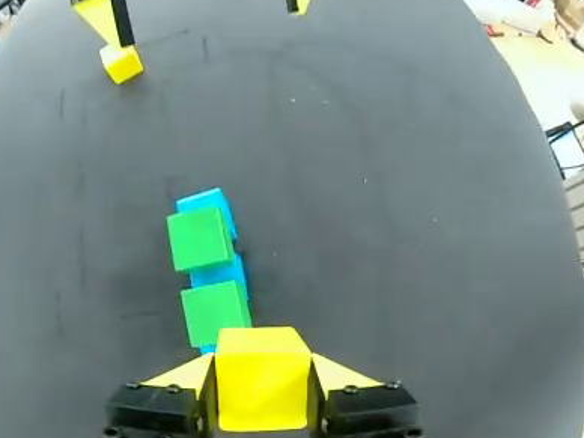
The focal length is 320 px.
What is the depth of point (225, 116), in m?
0.25
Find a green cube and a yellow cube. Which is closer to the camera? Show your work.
Green cube: at (214, 307), depth: about 15.8 cm
Yellow cube: at (121, 59), depth: about 23.8 cm
Depths: 15.8 < 23.8
Closer to the camera: green cube
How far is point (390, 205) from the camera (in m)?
0.22
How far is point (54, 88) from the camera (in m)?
0.28
